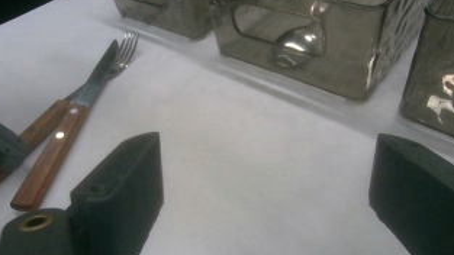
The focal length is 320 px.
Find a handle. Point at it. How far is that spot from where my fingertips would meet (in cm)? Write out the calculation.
Where the fingertips would meet: pixel (262, 148), depth ≈ 11.2 cm
Handle: pixel (29, 196), depth ≈ 21.4 cm
Forward = object depth - fingertip depth = 21.4 - 11.2 = 10.2 cm
Right of the fingertips ≈ -15.1 cm
Down from the fingertips ≈ 3.9 cm
Distance = sqrt(forward^2 + right^2 + down^2) = sqrt(10.2^2 + (-15.1)^2 + 3.9^2) = 18.6 cm
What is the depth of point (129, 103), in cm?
28.2
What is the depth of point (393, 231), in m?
0.09
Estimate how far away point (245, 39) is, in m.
0.27
